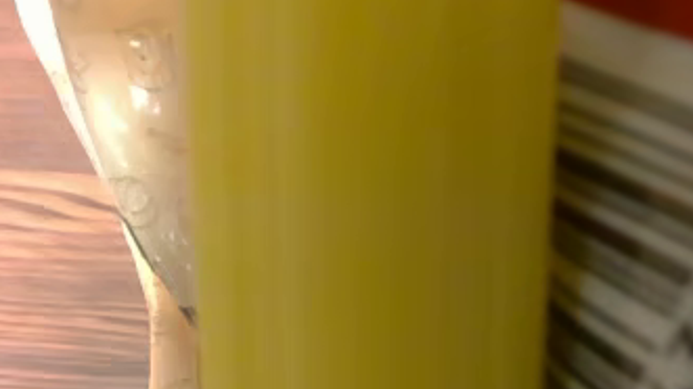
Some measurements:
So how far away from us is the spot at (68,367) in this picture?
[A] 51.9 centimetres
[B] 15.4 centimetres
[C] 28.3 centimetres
[C] 28.3 centimetres
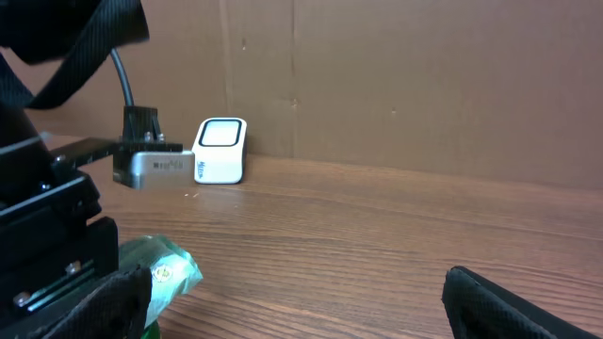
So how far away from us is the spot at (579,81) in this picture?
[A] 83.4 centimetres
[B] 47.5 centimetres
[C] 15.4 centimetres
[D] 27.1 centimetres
[B] 47.5 centimetres
